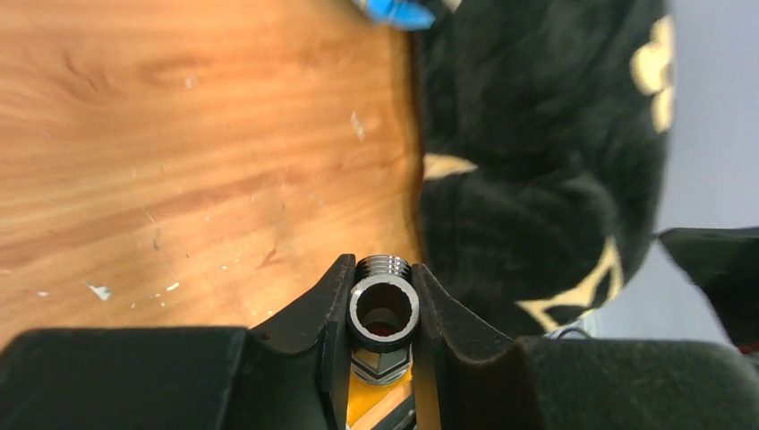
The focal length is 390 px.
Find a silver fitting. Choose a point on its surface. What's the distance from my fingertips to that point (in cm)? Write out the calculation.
Where the fingertips would meet: pixel (384, 267), depth ≈ 14.9 cm
Silver fitting: pixel (383, 304), depth ≈ 12.7 cm
Forward = object depth - fingertip depth = 12.7 - 14.9 = -2.2 cm
Right of the fingertips ≈ 0.0 cm
Down from the fingertips ≈ 0.9 cm
Straight-line distance = √(forward² + right² + down²) = √((-2.2)² + 0.0² + 0.9²) = 2.4 cm
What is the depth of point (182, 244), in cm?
28.1
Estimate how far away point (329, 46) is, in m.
0.371
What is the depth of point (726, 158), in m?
0.536
